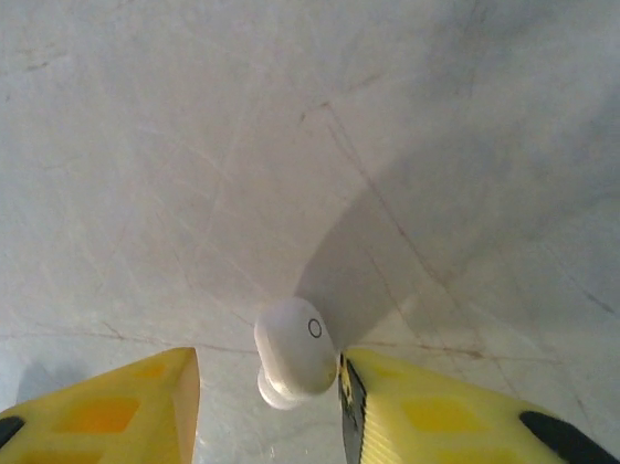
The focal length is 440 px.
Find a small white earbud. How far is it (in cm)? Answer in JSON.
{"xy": [296, 358], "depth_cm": 8.9}
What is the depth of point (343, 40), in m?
0.081
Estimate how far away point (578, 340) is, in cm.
7.8
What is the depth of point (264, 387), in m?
0.099
